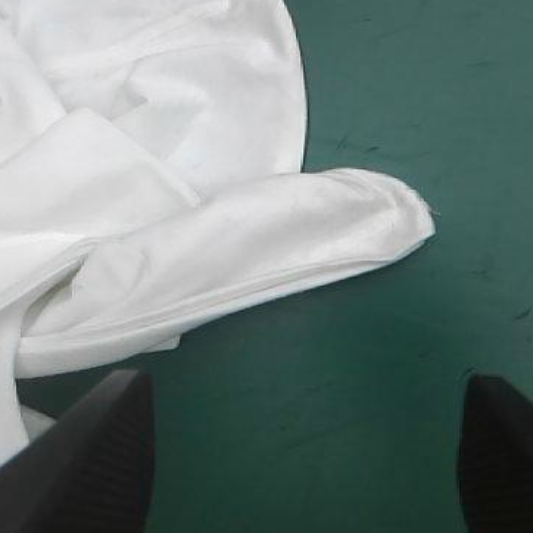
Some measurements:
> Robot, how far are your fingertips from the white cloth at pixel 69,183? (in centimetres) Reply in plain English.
The gap between the jaw tips and the white cloth at pixel 69,183 is about 22.8 cm.
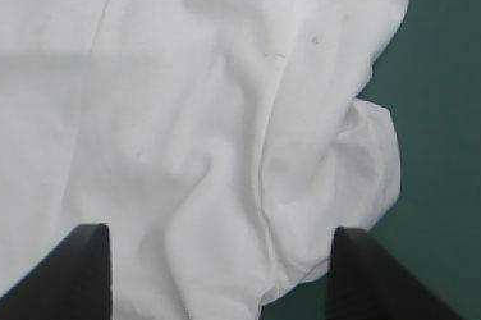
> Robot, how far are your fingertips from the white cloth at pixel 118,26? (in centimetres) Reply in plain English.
The gap between the jaw tips and the white cloth at pixel 118,26 is about 27.4 cm.
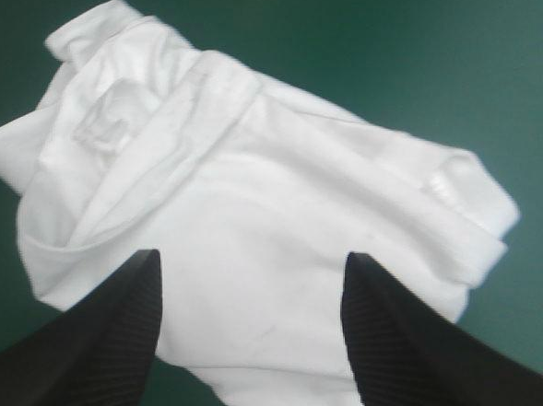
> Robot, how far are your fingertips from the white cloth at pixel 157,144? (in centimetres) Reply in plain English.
The gap between the jaw tips and the white cloth at pixel 157,144 is about 16.6 cm.
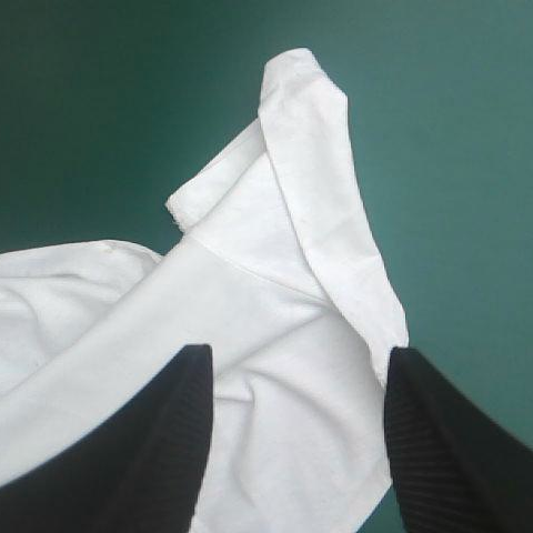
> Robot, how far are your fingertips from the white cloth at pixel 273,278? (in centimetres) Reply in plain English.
The gap between the jaw tips and the white cloth at pixel 273,278 is about 21.1 cm.
